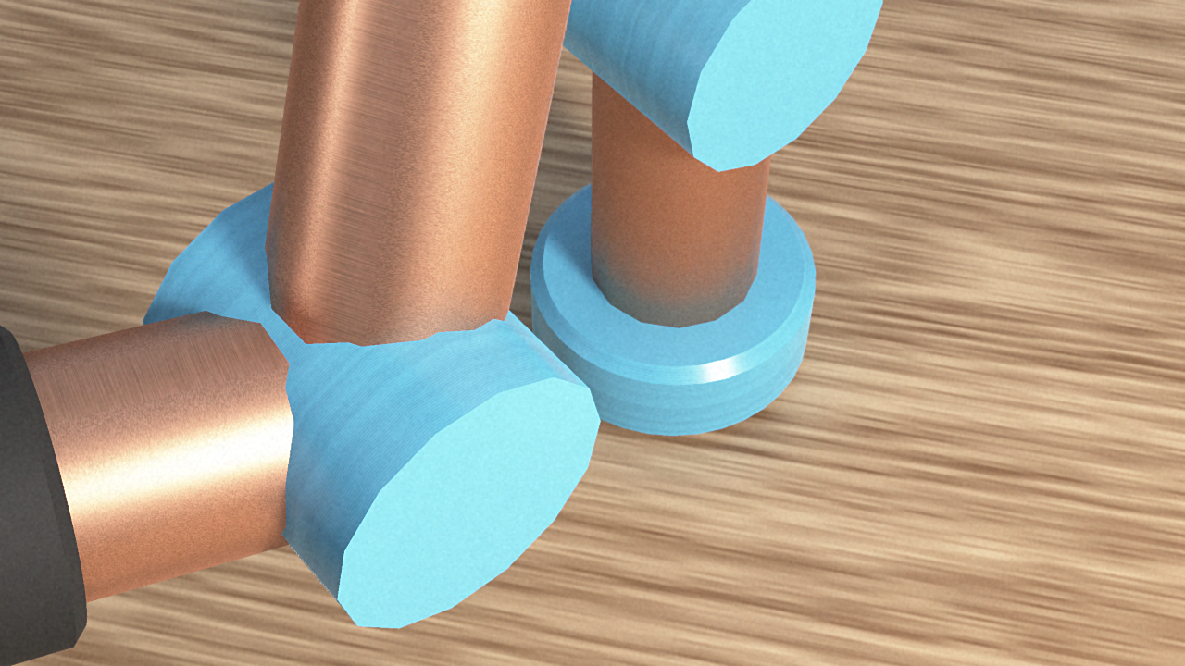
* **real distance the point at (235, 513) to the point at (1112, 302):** 13.8 inches.
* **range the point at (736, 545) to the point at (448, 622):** 3.5 inches.
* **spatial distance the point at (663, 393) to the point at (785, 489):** 2.0 inches.
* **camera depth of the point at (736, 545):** 22.0 inches.
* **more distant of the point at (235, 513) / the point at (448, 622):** The point at (448, 622).
